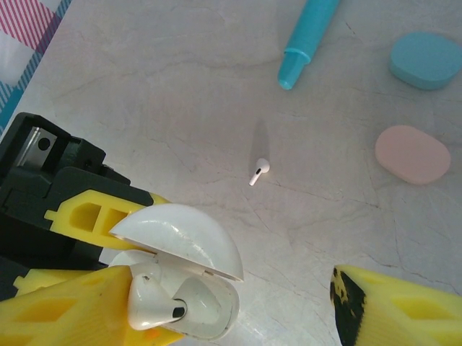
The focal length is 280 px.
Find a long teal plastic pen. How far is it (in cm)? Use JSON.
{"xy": [307, 40], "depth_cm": 30.0}
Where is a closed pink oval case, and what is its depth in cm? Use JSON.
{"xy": [411, 153], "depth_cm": 24.4}
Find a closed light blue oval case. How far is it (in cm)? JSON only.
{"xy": [426, 59], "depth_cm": 25.4}
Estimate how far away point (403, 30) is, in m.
0.289
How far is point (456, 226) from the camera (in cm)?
24.1
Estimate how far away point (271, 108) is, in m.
0.330
